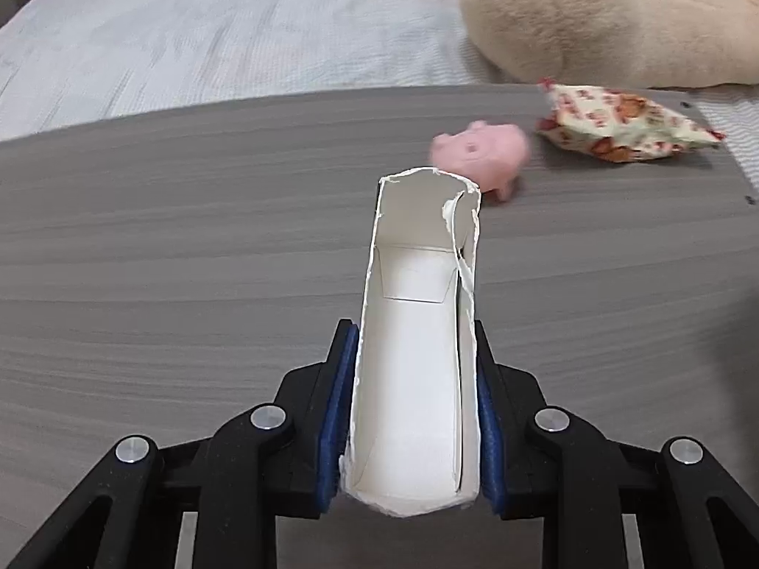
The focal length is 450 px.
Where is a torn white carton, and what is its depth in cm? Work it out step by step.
Position in the image: (421, 308)
Edges: (359, 342), (476, 342)
Apparent size = 476 − 359 = 117 px
Actual size ≈ 2.5 cm
Depth = focal length × actual size ÷ apparent size = 450 × 2.5 ÷ 117 = 9.6 cm
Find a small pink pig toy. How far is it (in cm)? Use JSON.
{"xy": [483, 154], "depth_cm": 20.8}
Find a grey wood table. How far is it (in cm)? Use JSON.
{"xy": [114, 258], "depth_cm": 19.6}
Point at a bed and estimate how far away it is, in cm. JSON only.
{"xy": [261, 6], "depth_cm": 59.0}
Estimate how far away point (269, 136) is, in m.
0.254
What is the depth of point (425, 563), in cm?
12.1
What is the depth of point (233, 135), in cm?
25.5
